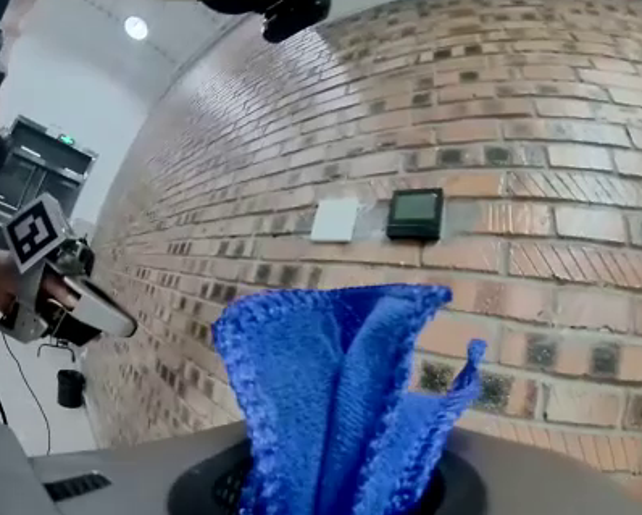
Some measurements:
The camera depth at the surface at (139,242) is 117.3 centimeters.
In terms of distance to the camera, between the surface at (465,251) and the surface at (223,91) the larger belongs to the surface at (223,91).
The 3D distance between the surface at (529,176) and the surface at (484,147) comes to 9.4 centimeters.
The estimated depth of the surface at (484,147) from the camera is 35.4 centimeters.
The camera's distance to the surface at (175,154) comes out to 127.0 centimeters.
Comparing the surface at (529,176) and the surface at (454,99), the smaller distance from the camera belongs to the surface at (529,176).
